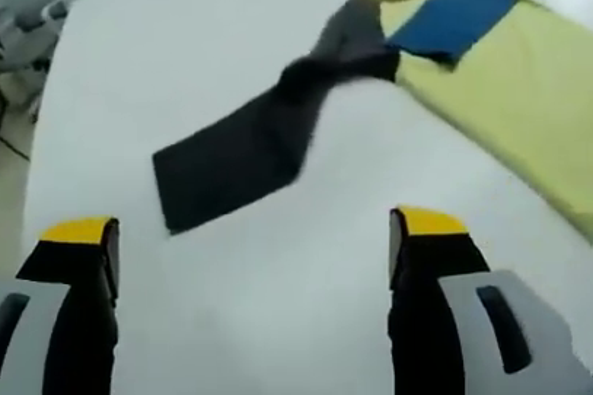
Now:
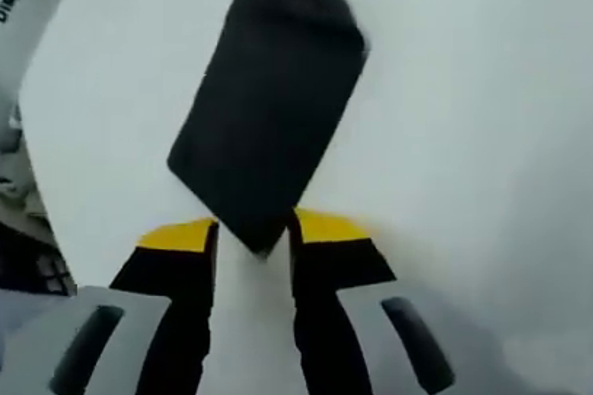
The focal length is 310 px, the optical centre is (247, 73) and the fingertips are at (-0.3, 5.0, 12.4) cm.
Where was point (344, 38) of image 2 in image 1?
[287, 166]
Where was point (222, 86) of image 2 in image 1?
[207, 141]
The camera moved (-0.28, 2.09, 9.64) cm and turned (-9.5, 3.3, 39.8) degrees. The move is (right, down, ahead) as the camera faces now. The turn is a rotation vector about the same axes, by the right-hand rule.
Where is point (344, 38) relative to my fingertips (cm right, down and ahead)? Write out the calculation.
In image 1: (287, 166)
Lens distortion: small
Without the rotation = (287, 166) rotated by (9.5, -3.3, -39.8) degrees = (301, 76)
Shift in x = 301 - 344 = -43 px
Pixels from centre = 301 - 247 = 54 px
Depth = (focal length * move right - pixels from centre * move ahead) / shift = (310 * (-0.28) - 54 * 9.64) / (-43) = (-86.8 - 520.56) / (-43) = -607.36 / (-43) = 14.1 cm
Right of the camera ~ 4.6 cm
Down from the camera ~ -1.6 cm
From the fingertips = (right, down, depth) - fingertips = (4.6, -1.6, 14.1) - (-0.3, 5.0, 12.4) = (4.9, -6.6, 1.7) cm
Between the fingers? no
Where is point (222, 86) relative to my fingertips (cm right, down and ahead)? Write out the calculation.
In image 1: (207, 141)
Lens distortion: too large to triangulate
Estimated depth ~ 17.9 cm
Right of the camera = (x - centre x) * depth / focal length = (222 - 247) * 17.9 / 310 = -1.4 cm
Down from the camera = (y - centre y) * depth / focal length = (86 - 73) * 17.9 / 310 = 0.8 cm
From the fingertips = (right, down, depth) - fingertips = (-1.4, 0.8, 17.9) - (-0.3, 5.0, 12.4) = (-1.1, -4.2, 5.5) cm
Between the fingers? no
